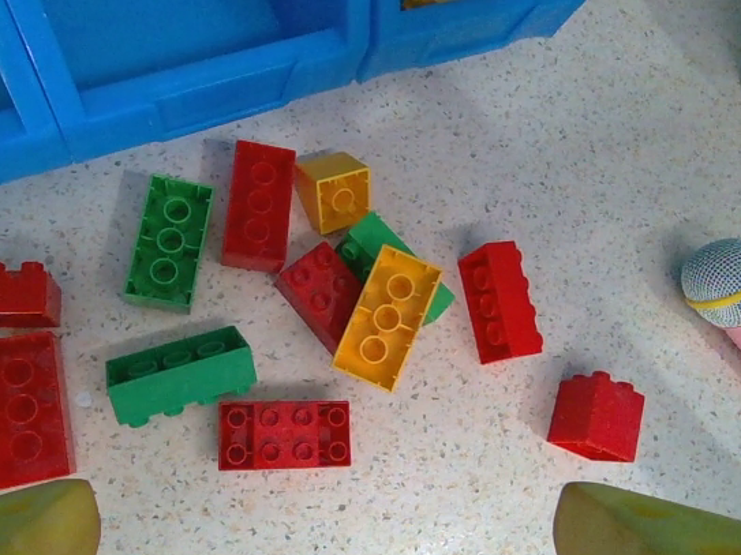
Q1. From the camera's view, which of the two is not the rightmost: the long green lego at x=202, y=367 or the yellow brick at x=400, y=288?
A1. the long green lego

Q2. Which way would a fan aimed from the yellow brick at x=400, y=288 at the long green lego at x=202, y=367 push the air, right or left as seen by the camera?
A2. left

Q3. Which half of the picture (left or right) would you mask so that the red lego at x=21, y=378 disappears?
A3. left

